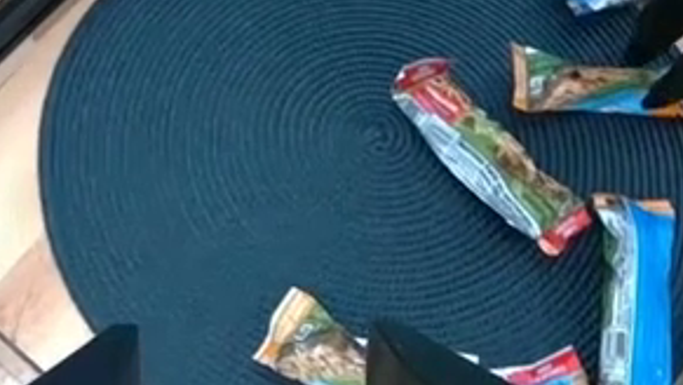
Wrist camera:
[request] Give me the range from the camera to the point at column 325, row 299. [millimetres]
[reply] approximately 401 millimetres
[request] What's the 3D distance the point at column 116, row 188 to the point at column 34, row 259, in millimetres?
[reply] approximately 59 millimetres
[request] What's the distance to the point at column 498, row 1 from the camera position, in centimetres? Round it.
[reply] approximately 51 centimetres
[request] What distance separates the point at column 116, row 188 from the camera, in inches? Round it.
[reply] approximately 16 inches
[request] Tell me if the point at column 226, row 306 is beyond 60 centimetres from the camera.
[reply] no
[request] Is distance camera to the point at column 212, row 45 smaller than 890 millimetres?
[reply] yes
